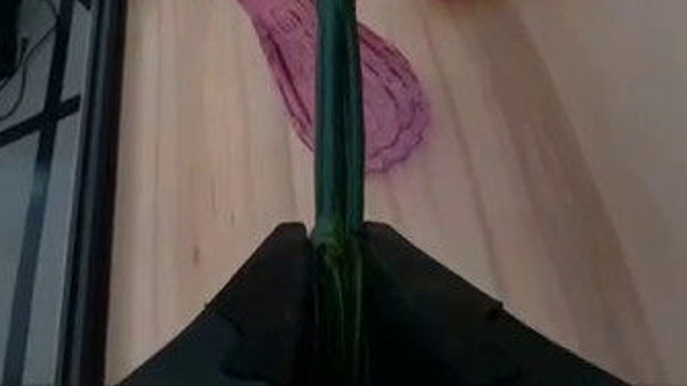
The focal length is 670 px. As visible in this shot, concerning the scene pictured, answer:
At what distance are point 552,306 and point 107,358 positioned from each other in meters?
0.244

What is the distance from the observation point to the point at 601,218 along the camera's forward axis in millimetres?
295

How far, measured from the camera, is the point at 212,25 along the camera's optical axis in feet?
1.524

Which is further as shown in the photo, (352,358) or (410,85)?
(410,85)

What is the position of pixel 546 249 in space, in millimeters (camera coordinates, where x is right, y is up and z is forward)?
(87, -24, 300)

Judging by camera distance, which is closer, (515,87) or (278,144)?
(515,87)

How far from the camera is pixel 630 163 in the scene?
30.0cm

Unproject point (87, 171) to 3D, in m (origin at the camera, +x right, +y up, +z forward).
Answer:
(-0.172, 0.015, 0.434)

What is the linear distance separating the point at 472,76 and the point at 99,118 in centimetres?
26.0

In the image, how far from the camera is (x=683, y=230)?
0.280m

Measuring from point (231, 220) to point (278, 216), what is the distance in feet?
0.103

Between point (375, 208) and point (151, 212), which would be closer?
point (375, 208)

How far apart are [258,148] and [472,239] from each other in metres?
0.145

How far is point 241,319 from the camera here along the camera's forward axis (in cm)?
7.2

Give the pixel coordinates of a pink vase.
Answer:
[305,56]

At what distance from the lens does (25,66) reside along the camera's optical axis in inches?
83.51

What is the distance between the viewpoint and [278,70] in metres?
0.300

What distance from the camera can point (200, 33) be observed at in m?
0.467
